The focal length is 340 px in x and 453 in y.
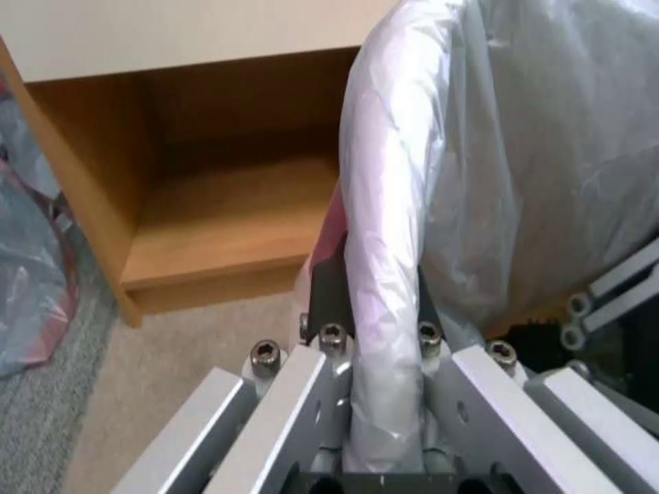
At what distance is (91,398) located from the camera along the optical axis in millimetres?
439

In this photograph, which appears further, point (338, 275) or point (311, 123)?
point (311, 123)

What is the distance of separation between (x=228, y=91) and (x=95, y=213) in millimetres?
311

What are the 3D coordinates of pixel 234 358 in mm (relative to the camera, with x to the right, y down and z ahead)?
(-135, 116, 469)

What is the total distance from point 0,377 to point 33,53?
358 mm

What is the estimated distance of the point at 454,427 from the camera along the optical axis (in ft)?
0.293

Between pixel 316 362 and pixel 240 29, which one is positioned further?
pixel 240 29

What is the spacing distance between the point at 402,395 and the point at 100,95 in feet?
1.685

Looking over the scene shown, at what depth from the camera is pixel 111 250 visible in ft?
1.462

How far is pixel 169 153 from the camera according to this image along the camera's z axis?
2.128ft

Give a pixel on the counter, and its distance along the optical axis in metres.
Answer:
[206, 226], 0.523 metres

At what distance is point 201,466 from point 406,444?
0.174 feet

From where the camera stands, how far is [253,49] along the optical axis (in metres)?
0.329

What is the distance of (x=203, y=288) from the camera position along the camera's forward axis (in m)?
0.498

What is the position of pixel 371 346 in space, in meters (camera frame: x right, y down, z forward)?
(0.012, 0.021, 0.095)

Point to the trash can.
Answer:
(384,226)

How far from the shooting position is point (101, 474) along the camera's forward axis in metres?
0.386

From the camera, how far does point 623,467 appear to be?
6.5cm

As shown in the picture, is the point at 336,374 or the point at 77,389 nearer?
the point at 336,374
